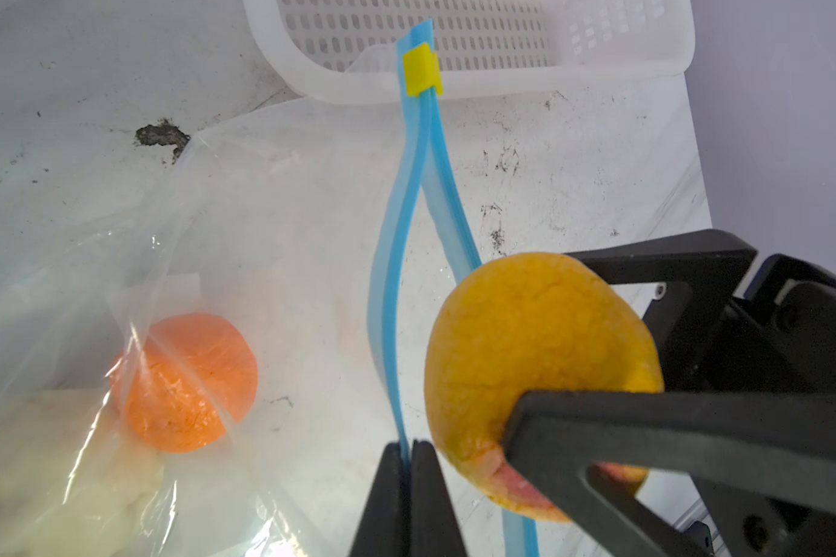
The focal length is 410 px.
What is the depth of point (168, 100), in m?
0.245
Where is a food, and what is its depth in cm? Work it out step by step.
Position in the image: (532, 327)
Edge pixels: (458, 472), (602, 280)
Size in pixels = sqrt((602 - 458)**2 + (472 - 280)**2) = 240 px
True size ~ 5.6 cm
Depth = focal length * true size / size in pixels = 410 * 5.6 / 240 = 9.6 cm
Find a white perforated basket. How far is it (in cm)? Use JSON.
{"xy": [564, 6], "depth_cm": 39.2}
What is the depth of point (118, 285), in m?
0.227
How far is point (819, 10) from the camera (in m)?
0.455
